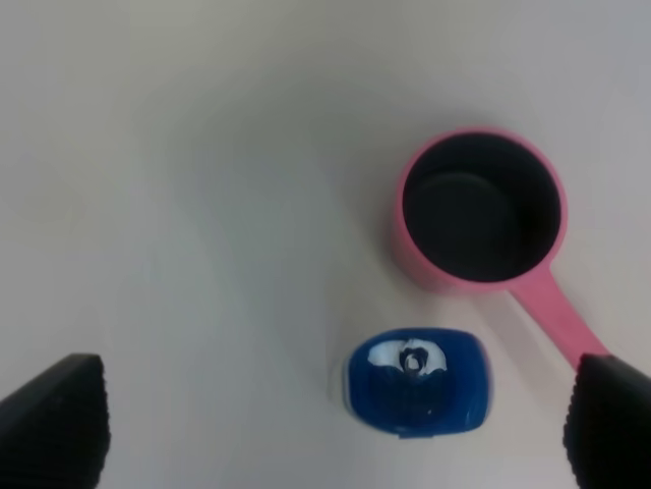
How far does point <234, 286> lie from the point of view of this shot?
I'd say 0.343 m.

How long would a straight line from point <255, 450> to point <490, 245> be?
Roughly 0.172 m in a straight line.

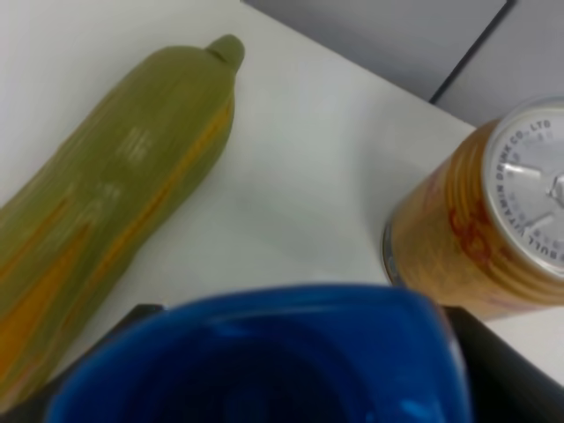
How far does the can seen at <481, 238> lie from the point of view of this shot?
I'd say 0.157 m.

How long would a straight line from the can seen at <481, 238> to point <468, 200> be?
Roughly 0.012 m in a straight line.

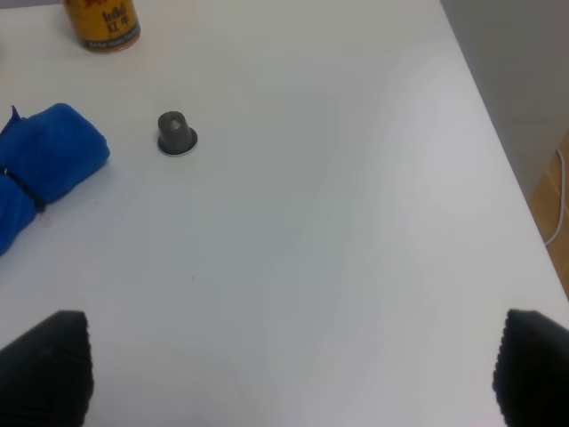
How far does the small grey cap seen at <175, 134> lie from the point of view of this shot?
I'd say 0.459 m.

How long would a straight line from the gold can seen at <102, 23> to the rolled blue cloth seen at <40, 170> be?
Roughly 0.187 m in a straight line.

